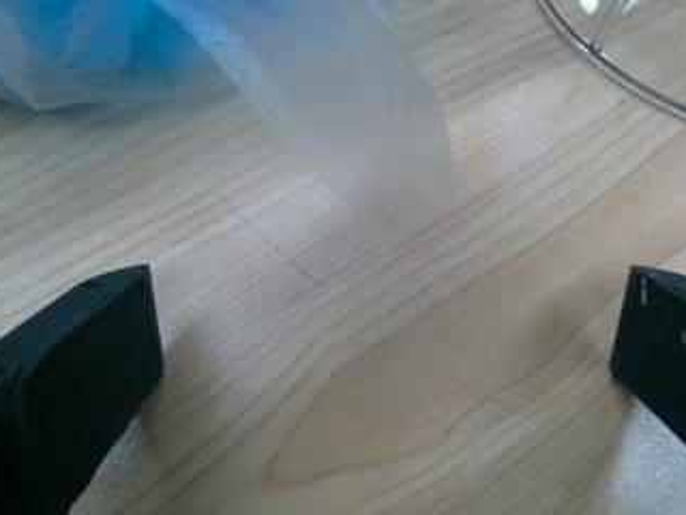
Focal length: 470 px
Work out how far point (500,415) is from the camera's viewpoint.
Roughly 3.7 inches.
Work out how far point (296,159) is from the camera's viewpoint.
Roughly 4.6 inches.
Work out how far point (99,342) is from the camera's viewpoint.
Roughly 2.7 inches.
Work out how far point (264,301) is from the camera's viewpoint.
Roughly 4.0 inches.
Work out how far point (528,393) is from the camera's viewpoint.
Roughly 3.8 inches.
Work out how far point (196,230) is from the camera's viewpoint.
Roughly 4.3 inches.
